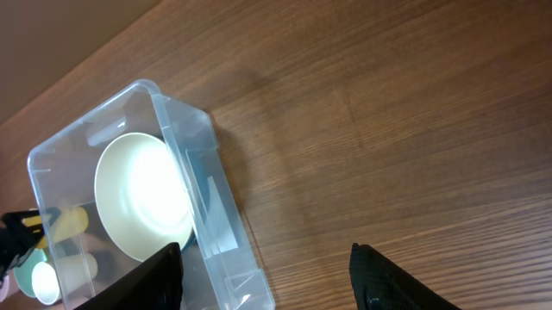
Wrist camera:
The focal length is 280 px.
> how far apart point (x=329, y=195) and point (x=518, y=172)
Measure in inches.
Roughly 8.8 in.
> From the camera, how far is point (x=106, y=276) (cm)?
Roughly 45.7 cm.
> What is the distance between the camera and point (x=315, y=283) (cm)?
Roughly 40.7 cm.
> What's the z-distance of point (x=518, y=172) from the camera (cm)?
Roughly 32.3 cm.
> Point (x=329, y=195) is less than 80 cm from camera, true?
Yes.
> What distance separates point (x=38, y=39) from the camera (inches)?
Roughly 19.2 in.
